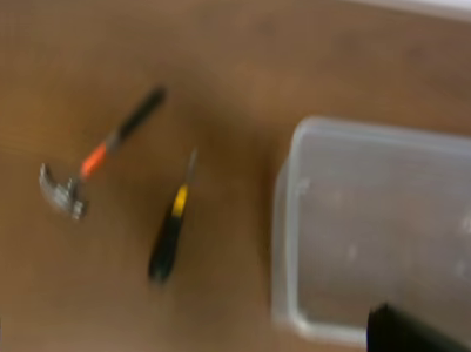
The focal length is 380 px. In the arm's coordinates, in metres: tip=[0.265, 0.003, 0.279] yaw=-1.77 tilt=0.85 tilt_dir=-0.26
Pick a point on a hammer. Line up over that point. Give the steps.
Hammer: at (61, 193)
Going straight down, the gripper lands at: (159, 339)
Gap right in the picture ≈ -0.109 m
Gap up in the picture ≈ 0.143 m
Picture right, in the arm's axes = (cos(yaw), sin(yaw)) = (cos(-1.77), sin(-1.77)) = (-0.198, -0.980)
Picture up, in the arm's axes = (-sin(yaw), cos(yaw)) = (0.980, -0.198)
Move = gap right * picture right + gap up * picture up = -0.109 * (-0.198, -0.980) + 0.143 * (0.980, -0.198) = (0.162, 0.079) m
Goal = tip + move = (0.265, 0.003) + (0.162, 0.079) = (0.427, 0.082) m
Distance to move = sqrt(0.162^2 + 0.079^2) = 0.180 m
Lined up before moving (within 0.02 m)? 0.180 >= 0.02, so no
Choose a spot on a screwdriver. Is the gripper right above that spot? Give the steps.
Screwdriver: at (166, 243)
Going straight down, the gripper lands at: (159, 339)
Gap right in the picture ≈ 0.004 m
Gap up in the picture ≈ 0.092 m
Picture right, in the arm's axes = (cos(yaw), sin(yaw)) = (cos(-1.77), sin(-1.77)) = (-0.198, -0.980)
Picture up, in the arm's axes = (-sin(yaw), cos(yaw)) = (0.980, -0.198)
Move = gap right * picture right + gap up * picture up = 0.004 * (-0.198, -0.980) + 0.092 * (0.980, -0.198) = (0.089, -0.022) m
Goal = tip + move = (0.265, 0.003) + (0.089, -0.022) = (0.354, -0.019) m
Distance to move = sqrt(0.089^2 + (-0.022)^2) = 0.092 m
Lined up (within 0.02 m)? 0.092 >= 0.02, so no
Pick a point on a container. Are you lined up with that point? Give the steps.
Container: at (414, 217)
Going straight down, the gripper lands at: (159, 339)
Gap right in the picture ≈ 0.279 m
Gap up in the picture ≈ 0.128 m
Picture right, in the arm's axes = (cos(yaw), sin(yaw)) = (cos(-1.77), sin(-1.77)) = (-0.198, -0.980)
Picture up, in the arm's axes = (-sin(yaw), cos(yaw)) = (0.980, -0.198)
Move = gap right * picture right + gap up * picture up = 0.279 * (-0.198, -0.980) + 0.128 * (0.980, -0.198) = (0.070, -0.299) m
Goal = tip + move = (0.265, 0.003) + (0.070, -0.299) = (0.335, -0.296) m
Distance to move = sqrt(0.070^2 + (-0.299)^2) = 0.307 m
Lined up (within 0.02 m)? 0.307 >= 0.02, so no
